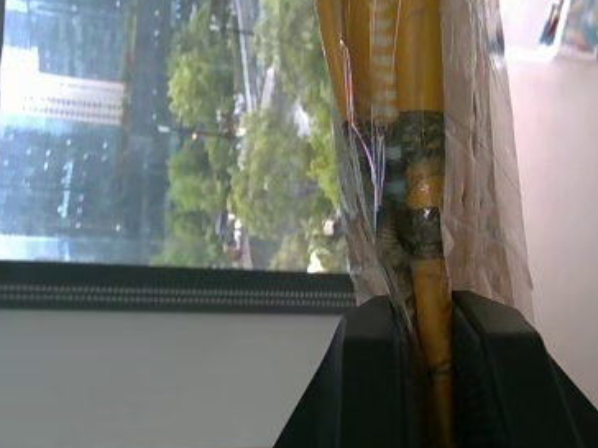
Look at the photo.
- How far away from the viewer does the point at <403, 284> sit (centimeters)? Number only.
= 9.0
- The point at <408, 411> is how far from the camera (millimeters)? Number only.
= 68
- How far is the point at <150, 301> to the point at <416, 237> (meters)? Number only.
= 0.818
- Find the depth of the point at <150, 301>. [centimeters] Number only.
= 87.4
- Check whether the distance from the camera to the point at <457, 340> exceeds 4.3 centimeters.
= Yes
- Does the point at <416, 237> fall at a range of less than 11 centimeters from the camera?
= Yes
